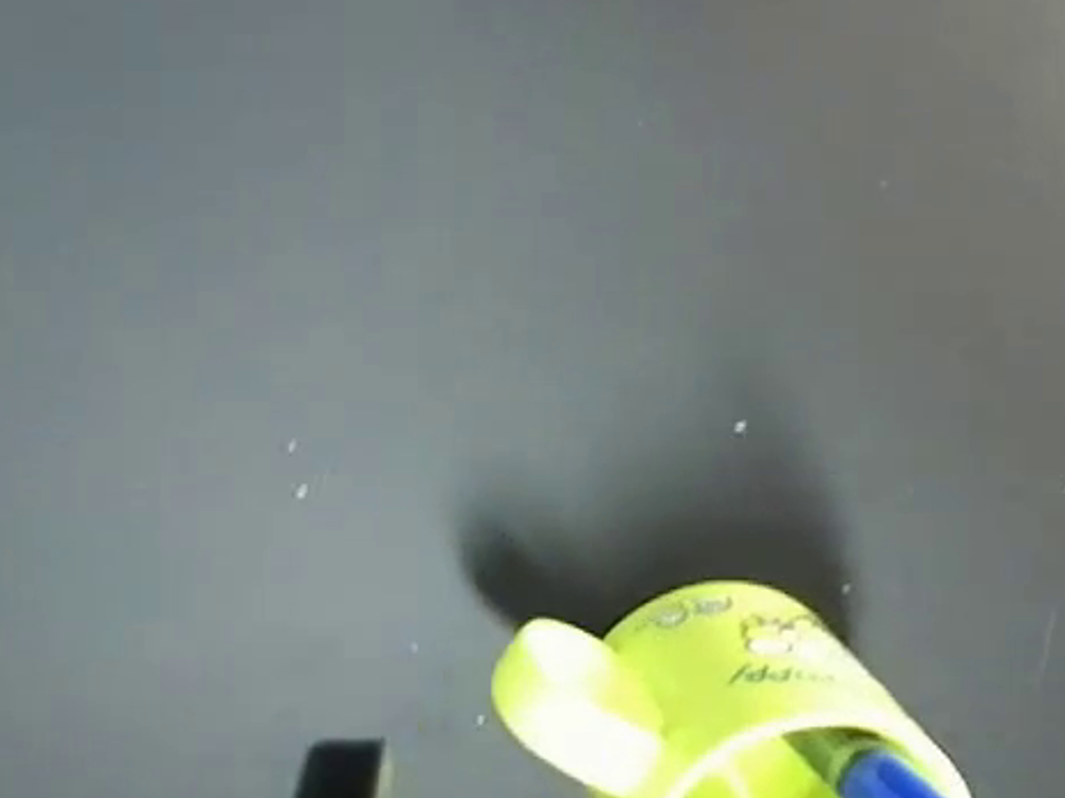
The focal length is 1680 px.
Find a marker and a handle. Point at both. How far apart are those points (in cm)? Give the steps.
Marker: at (889, 794), depth ≈ 37.2 cm
Handle: at (574, 698), depth ≈ 40.4 cm
Difference in the image plane ≈ 7.2 cm
Depth difference = 40.4 - 37.2 = 3.2 cm
Total distance = √(difference in the image plane² + depth difference²) = √(7.2² + 3.2²) = 7.9 cm
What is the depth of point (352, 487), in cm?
44.9
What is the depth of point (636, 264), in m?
0.440
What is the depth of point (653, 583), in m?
0.474
